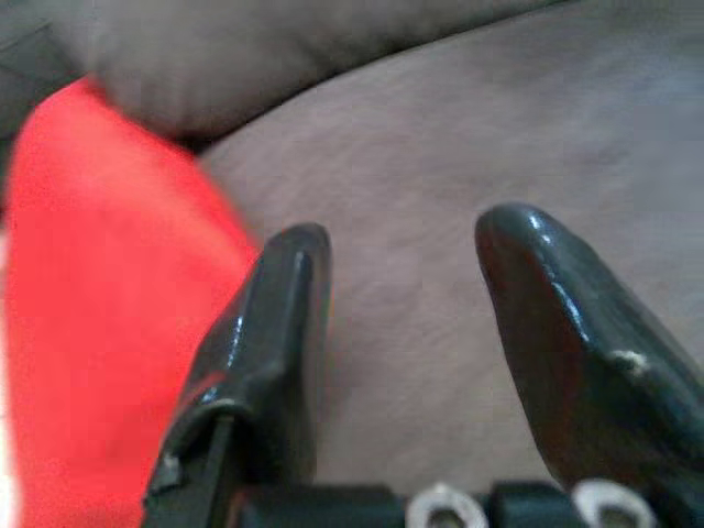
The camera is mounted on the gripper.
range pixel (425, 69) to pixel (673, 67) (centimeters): 16
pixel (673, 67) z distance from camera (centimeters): 29
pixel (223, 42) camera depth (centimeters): 31
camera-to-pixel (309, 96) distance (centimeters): 34
